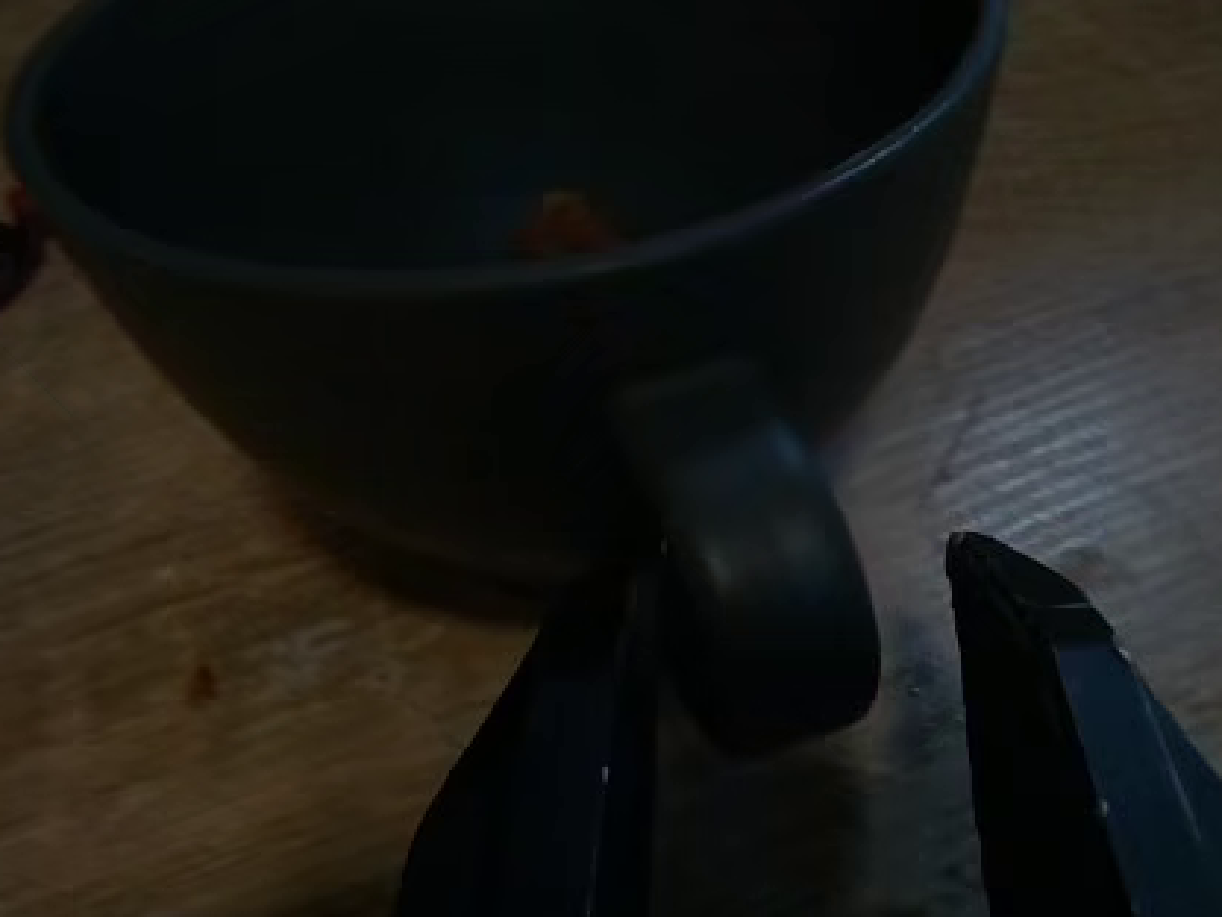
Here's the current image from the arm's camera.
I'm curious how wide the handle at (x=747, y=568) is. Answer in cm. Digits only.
1.5
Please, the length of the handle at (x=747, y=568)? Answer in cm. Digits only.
3.1
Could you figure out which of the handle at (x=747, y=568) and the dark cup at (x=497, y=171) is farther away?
dark cup
